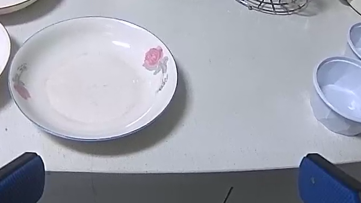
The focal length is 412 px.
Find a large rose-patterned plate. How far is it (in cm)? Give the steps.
Position in the image: (94, 77)
Edges: (9, 79), (178, 79)
Apparent size = 178 − 9 = 169 px
Physical size ≈ 20.4 cm
Distance from the camera = focal length × physical size / apparent size = 412 × 20.4 / 169 = 49.7 cm
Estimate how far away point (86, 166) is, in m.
0.43
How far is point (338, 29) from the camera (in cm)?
67.3
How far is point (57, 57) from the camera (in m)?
0.52
